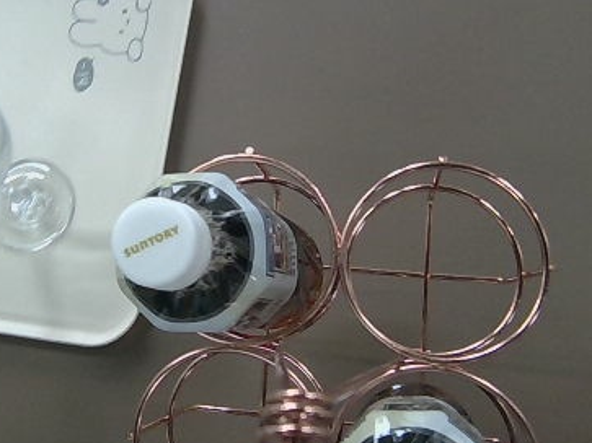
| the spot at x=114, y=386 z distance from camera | 52.6 cm |
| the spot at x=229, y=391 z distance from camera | 52.4 cm |
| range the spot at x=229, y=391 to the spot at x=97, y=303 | 11.4 cm |
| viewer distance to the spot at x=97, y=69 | 57.6 cm |
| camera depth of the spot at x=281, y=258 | 28.0 cm |
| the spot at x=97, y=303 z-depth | 53.7 cm |
